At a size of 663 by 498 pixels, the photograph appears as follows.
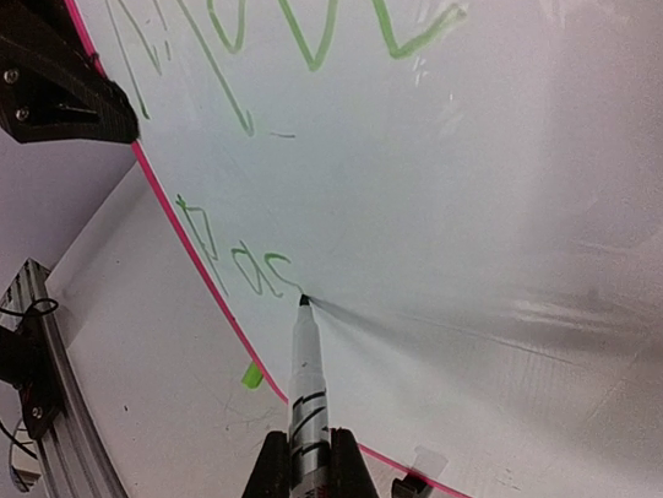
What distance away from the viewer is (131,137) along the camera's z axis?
140mm

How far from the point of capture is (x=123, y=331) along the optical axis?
397mm

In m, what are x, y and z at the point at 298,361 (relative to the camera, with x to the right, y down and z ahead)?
(-0.009, 0.031, 0.115)

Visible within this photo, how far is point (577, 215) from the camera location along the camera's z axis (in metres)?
0.062

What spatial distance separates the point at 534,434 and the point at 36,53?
21.1cm

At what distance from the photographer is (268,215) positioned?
12.1cm

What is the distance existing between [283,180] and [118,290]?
0.408 metres

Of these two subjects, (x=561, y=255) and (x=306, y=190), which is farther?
(x=306, y=190)

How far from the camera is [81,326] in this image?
438mm

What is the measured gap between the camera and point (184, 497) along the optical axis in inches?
10.80

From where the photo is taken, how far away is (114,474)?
1.015ft

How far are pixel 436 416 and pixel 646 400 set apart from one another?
0.254 feet

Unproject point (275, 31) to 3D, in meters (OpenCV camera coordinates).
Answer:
(-0.011, -0.043, 0.075)

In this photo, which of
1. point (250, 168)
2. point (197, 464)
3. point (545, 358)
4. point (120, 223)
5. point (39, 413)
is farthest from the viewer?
point (120, 223)

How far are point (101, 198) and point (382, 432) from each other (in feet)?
1.890

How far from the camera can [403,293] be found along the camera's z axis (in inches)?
4.17

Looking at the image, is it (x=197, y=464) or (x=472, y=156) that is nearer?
(x=472, y=156)

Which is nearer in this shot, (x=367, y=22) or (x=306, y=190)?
(x=367, y=22)

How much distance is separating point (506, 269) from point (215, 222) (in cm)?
10.2

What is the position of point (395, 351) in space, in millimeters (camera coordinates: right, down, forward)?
(20, 32, 128)

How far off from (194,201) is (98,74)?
0.195 ft

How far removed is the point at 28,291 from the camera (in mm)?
510

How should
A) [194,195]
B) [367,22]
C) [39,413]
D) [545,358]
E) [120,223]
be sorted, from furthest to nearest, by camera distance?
1. [120,223]
2. [39,413]
3. [194,195]
4. [545,358]
5. [367,22]
